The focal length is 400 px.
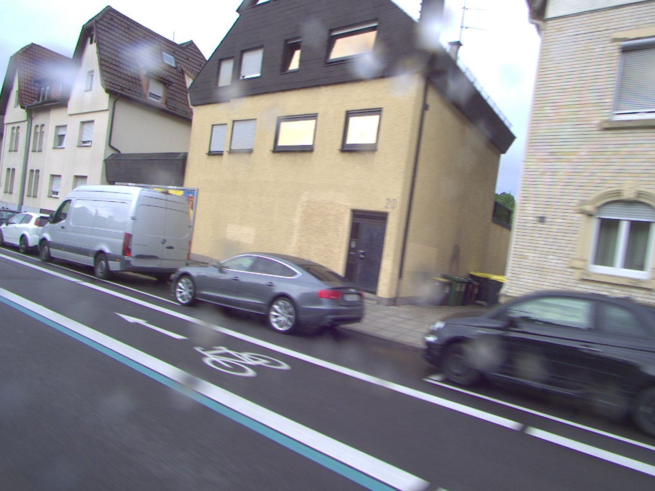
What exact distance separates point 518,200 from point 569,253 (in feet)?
5.80

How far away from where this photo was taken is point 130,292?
33.3 ft

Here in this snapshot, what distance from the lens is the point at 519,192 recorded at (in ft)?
33.0

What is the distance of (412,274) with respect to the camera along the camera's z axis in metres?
12.9

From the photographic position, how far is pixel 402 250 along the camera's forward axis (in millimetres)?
12184

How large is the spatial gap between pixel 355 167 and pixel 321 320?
270 inches

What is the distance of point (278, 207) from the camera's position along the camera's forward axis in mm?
14888

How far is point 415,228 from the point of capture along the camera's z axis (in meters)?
12.8

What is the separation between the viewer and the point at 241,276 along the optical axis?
27.0ft

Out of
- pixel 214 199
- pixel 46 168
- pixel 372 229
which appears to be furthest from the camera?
pixel 46 168

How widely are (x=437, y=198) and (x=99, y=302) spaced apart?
405 inches

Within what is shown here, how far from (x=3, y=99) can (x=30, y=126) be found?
5306 millimetres

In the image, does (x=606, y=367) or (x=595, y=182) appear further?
(x=595, y=182)

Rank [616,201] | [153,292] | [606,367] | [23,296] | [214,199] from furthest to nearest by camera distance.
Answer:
1. [214,199]
2. [153,292]
3. [616,201]
4. [23,296]
5. [606,367]

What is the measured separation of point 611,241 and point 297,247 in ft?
30.4

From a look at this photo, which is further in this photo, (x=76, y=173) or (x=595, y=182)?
(x=76, y=173)

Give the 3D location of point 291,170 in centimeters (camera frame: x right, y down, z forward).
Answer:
(-128, -260, 1469)

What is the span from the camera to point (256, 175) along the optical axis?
622 inches

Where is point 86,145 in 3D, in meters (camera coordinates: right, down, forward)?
(-14.49, -5.83, 25.55)

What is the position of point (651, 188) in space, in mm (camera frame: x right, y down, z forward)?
(6857, -1175, 8196)

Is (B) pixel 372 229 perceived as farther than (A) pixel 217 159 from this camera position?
No

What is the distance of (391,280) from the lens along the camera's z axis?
39.0 ft

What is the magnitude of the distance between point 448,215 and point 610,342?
10.4 metres
